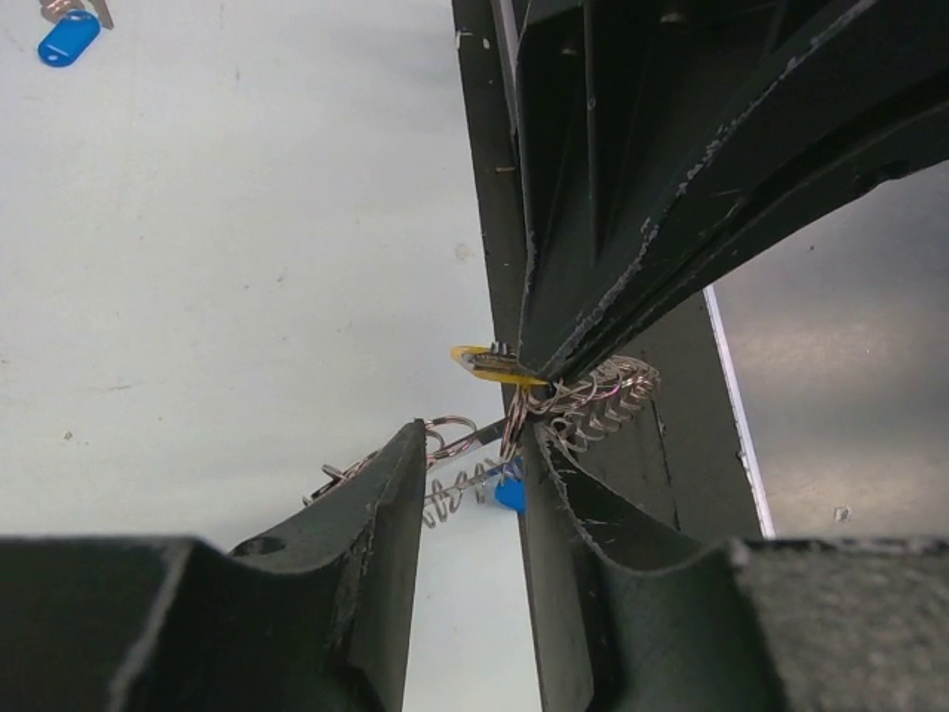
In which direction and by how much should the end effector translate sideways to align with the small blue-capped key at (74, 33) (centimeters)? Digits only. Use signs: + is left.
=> 27.4
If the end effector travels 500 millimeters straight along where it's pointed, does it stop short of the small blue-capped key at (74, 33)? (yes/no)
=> no
